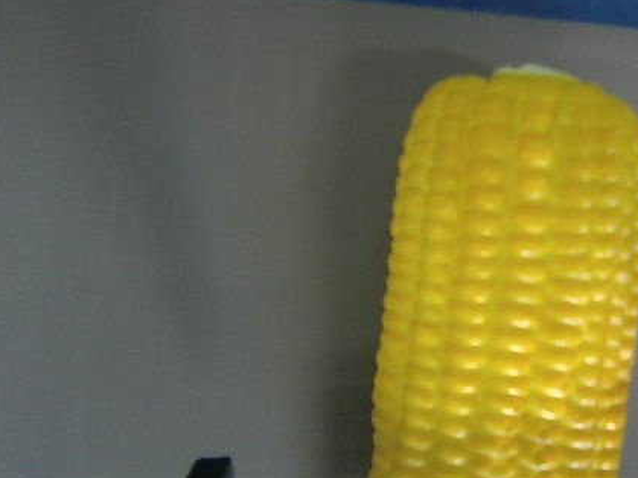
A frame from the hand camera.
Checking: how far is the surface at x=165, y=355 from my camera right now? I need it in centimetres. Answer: Around 16.4 centimetres
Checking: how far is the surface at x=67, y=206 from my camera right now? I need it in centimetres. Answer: Around 16.2 centimetres
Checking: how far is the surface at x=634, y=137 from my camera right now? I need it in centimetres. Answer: Around 12.1 centimetres
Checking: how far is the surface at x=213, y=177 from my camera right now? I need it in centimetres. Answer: Around 16.1 centimetres
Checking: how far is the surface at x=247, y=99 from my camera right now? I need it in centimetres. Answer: Around 16.0 centimetres
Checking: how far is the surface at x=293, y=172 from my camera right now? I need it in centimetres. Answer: Around 16.2 centimetres
